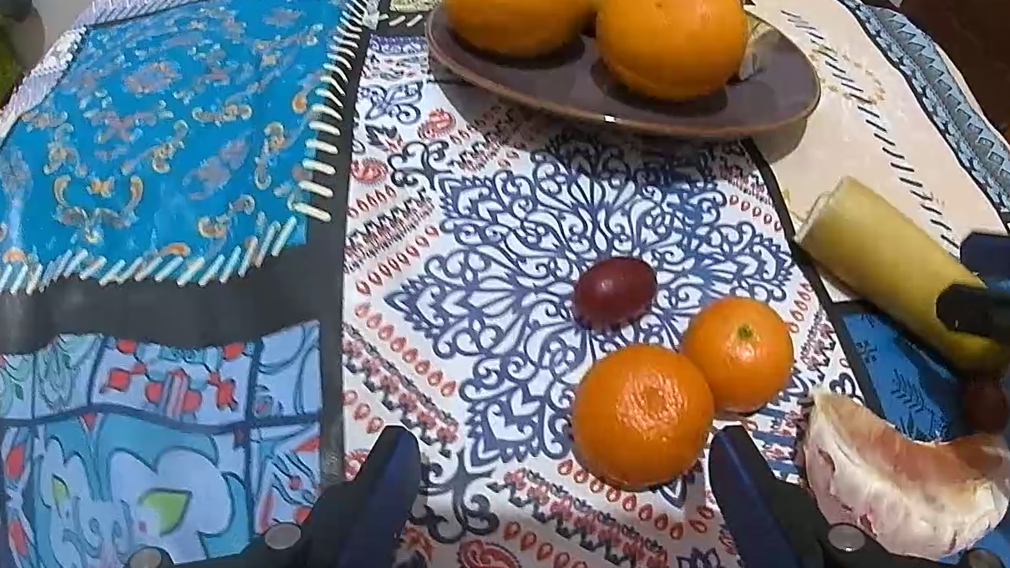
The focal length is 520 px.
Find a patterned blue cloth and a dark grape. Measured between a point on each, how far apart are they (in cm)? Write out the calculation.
Patterned blue cloth: at (149, 139), depth ≈ 17.0 cm
Dark grape: at (614, 291), depth ≈ 15.4 cm
Gap in the image plane ≈ 21.9 cm
Depth gap = 17.0 - 15.4 = 1.6 cm
Total distance = sqrt(gap in the image plane^2 + depth gap^2) = sqrt(21.9^2 + 1.6^2) = 22.0 cm
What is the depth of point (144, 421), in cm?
11.7
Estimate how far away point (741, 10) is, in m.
0.179
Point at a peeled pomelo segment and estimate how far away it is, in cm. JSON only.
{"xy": [900, 490], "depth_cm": 11.7}
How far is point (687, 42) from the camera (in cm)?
17.5
